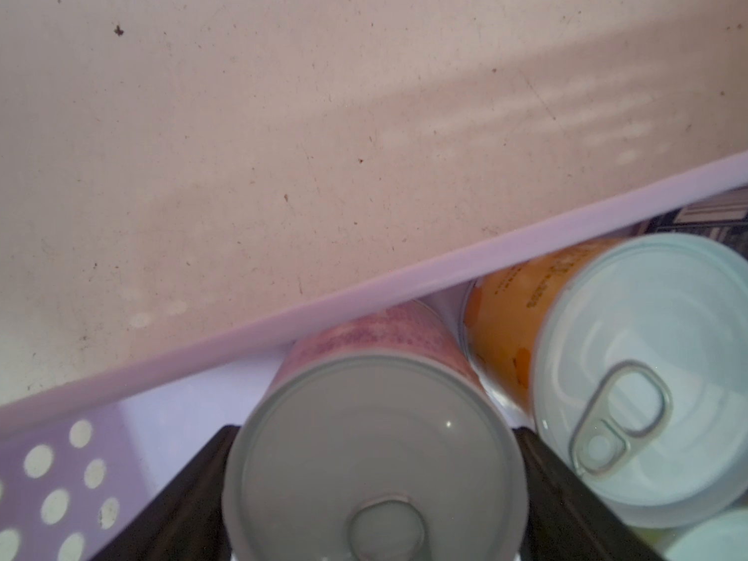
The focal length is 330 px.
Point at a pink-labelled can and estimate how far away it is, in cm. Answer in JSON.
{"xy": [376, 466], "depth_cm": 6.7}
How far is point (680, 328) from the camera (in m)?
0.09
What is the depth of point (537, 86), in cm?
14.9
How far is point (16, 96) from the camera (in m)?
0.14
